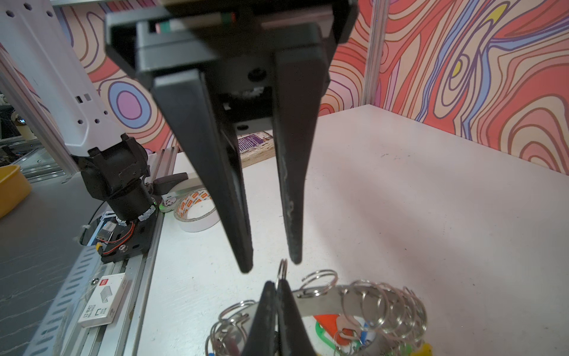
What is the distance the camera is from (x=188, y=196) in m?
0.406

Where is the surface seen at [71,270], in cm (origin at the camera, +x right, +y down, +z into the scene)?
(-31.9, 13.6, 31.2)

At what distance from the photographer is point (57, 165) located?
0.611m

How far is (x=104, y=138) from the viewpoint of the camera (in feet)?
0.965

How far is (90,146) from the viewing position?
28.0 cm

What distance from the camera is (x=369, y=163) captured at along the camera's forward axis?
1.496ft

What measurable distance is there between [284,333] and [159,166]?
59.2 cm

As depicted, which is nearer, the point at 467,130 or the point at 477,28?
the point at 477,28

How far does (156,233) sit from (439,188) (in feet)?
1.707

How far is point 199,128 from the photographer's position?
74 mm

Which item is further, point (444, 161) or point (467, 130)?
point (467, 130)

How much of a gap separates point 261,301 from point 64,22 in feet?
2.384

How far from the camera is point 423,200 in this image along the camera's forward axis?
1.147ft

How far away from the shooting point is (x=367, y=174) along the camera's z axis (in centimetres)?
42.3

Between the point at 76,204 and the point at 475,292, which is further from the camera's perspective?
the point at 76,204

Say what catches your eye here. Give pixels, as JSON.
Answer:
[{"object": "small split ring", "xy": [283, 269]}]

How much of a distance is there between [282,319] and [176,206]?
36.3 cm

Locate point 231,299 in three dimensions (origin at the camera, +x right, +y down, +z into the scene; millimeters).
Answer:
(-55, 144, 253)
